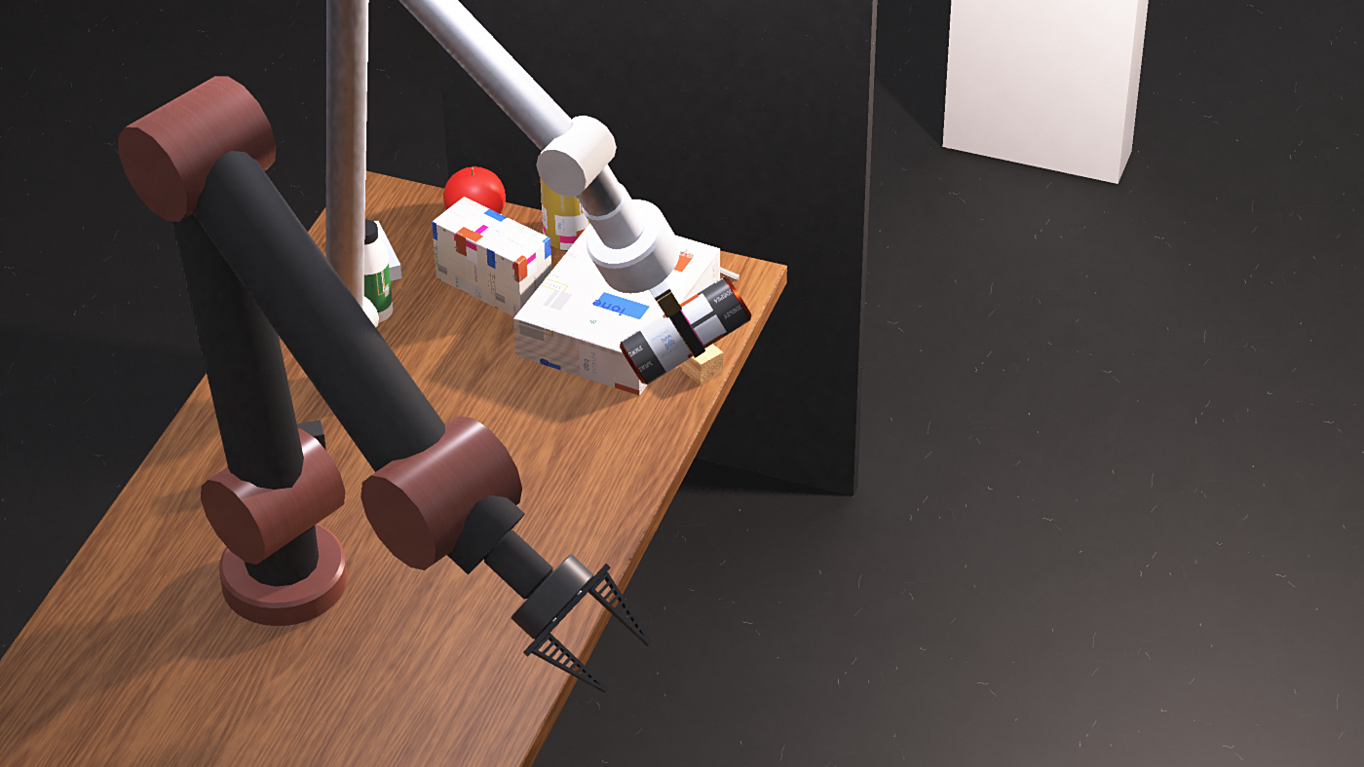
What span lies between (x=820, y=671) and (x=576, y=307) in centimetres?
76.7

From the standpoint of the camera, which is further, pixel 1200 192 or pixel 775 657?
pixel 1200 192

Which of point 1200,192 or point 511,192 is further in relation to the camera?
point 1200,192

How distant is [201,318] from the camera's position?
3.050 m

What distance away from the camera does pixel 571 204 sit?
367.0 cm

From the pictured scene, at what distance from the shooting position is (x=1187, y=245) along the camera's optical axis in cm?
473.1

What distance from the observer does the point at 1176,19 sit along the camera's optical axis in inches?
203.56

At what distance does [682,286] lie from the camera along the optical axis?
358.1 centimetres

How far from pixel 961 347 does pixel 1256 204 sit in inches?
22.93

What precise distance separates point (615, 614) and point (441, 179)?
2.083m

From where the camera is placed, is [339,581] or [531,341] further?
[531,341]

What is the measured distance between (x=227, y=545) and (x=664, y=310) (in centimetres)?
53.3

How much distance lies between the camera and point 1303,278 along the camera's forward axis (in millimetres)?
4670

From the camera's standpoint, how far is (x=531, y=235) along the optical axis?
3.608 metres

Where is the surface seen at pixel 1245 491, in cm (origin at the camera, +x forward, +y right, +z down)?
(433.0, 78.7, 15.0)

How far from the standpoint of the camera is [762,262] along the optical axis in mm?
3704

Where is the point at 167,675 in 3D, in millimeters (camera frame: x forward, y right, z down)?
(3214, -534, 303)

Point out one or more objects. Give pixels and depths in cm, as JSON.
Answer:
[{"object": "box", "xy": [489, 255], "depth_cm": 359.5}]
